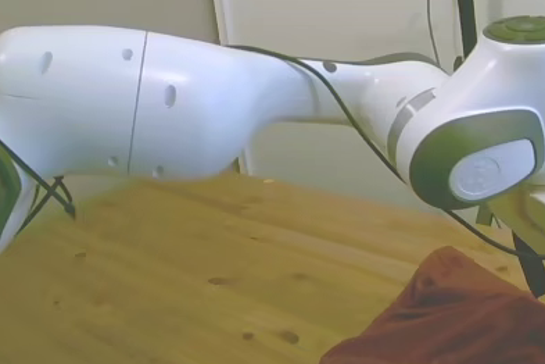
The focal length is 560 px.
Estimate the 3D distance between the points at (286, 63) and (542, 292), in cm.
40.8
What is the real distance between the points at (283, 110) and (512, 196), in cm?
22.2
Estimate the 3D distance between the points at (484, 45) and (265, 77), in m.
0.18
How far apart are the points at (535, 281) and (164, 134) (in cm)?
48.2
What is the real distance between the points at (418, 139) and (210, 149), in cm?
17.1
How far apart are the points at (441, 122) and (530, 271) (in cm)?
29.8
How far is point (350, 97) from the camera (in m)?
0.53
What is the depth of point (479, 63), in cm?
44.5
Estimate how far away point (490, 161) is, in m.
0.42
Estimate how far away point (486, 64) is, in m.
0.44
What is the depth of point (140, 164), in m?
0.38
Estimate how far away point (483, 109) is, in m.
0.43
